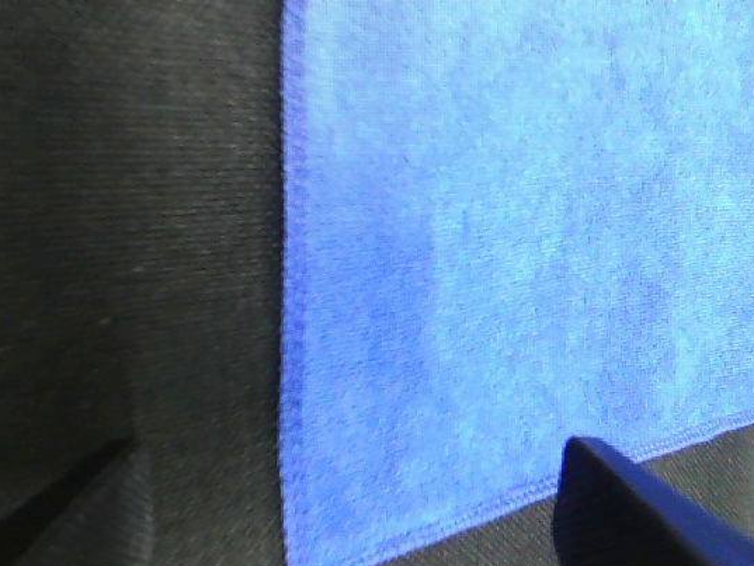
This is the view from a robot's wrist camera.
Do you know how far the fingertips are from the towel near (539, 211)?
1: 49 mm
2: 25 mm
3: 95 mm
3
